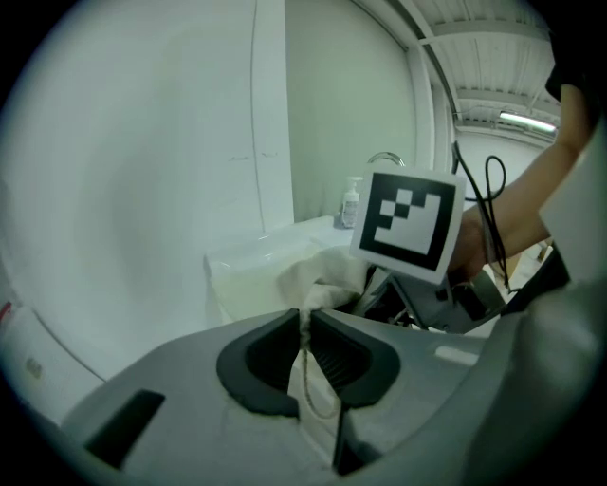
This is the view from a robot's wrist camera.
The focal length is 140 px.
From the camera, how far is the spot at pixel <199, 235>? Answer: It's about 11.2 inches away.
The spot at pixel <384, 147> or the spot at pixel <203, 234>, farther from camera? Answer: Farther: the spot at pixel <384, 147>
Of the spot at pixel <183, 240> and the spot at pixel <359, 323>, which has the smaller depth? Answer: the spot at pixel <359, 323>
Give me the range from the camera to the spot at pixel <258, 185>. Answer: The camera is 12.8 inches from the spot at pixel <258, 185>.
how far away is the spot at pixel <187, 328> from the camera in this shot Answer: It's about 12.4 inches away.
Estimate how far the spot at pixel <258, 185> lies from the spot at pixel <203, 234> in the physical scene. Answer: About 6.9 inches.
